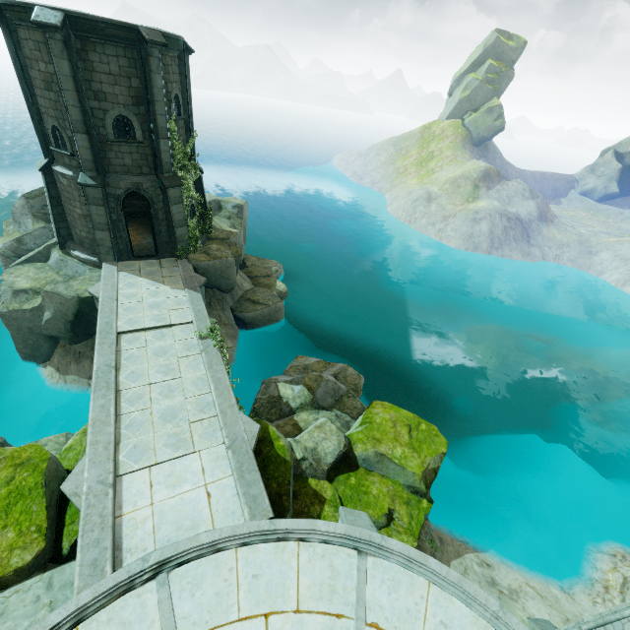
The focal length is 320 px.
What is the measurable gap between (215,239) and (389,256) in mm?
27951

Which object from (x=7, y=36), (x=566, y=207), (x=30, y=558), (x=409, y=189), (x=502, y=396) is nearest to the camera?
(x=30, y=558)

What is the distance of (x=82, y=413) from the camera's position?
15.5m

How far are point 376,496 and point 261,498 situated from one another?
5.09 m

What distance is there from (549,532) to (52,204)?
2835 centimetres

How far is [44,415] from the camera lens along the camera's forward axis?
15.3 m

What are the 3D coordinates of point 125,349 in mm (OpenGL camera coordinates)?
(-7186, -1325, -11945)

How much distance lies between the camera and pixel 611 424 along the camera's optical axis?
2458 centimetres

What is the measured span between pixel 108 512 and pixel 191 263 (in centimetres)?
1254

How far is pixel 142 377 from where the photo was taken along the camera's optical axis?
36.1 feet

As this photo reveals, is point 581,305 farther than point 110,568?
Yes

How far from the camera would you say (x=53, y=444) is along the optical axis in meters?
12.3

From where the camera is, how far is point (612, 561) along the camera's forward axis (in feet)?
42.3

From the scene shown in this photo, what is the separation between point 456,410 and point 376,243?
27.7 metres

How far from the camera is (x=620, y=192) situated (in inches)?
2114

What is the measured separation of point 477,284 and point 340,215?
28.5 m

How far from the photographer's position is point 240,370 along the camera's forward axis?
1897 cm

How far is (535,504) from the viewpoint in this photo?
15164 millimetres

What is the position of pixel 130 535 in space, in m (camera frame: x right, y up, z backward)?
(-4.34, -5.18, -7.41)

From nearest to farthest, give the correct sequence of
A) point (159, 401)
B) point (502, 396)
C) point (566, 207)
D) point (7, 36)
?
point (159, 401)
point (7, 36)
point (502, 396)
point (566, 207)

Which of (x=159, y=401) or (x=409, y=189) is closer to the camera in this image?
(x=159, y=401)

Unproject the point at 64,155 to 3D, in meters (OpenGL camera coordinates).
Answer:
(-11.54, 7.37, -14.51)

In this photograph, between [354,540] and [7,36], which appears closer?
[354,540]
